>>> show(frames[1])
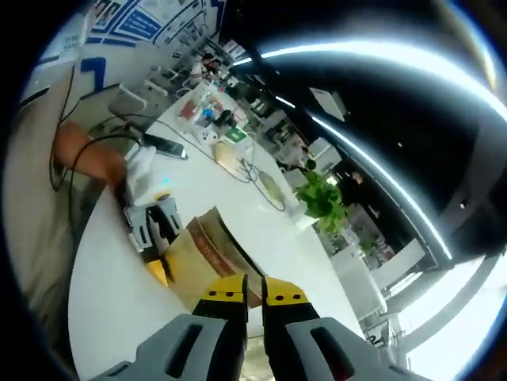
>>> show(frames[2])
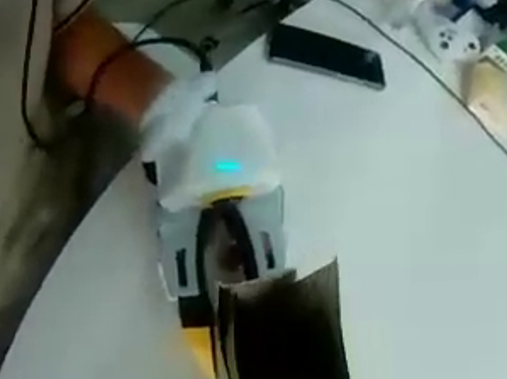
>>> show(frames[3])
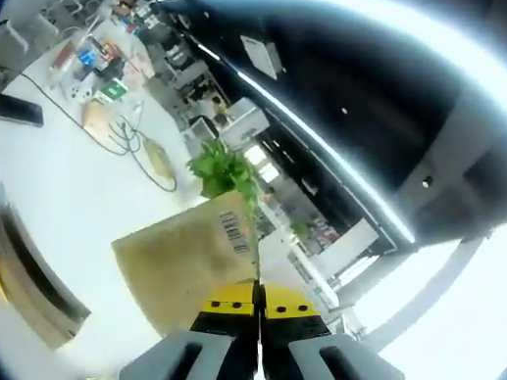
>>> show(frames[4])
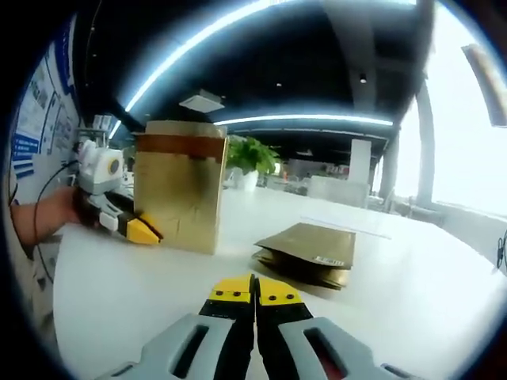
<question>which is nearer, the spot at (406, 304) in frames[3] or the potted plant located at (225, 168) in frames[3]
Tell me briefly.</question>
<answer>the potted plant located at (225, 168) in frames[3]</answer>
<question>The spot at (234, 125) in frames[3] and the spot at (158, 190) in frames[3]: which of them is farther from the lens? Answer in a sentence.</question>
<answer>The spot at (234, 125) in frames[3] is further.</answer>
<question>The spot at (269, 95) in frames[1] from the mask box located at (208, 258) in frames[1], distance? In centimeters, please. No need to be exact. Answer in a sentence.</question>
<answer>I get 661 cm.</answer>
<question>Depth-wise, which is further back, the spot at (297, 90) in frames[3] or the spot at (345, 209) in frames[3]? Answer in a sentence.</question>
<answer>The more distant is the spot at (345, 209) in frames[3].</answer>
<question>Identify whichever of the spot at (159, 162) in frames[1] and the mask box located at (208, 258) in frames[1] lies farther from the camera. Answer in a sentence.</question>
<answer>The farther one is the spot at (159, 162) in frames[1].</answer>
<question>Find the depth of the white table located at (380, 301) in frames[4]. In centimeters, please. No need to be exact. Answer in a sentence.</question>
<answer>That's 12 cm.</answer>
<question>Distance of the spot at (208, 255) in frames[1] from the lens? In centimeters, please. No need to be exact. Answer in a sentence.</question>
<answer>I'd estimate 17 cm.</answer>
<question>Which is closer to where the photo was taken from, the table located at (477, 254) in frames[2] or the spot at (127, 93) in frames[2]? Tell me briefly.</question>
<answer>Closer: the spot at (127, 93) in frames[2]</answer>
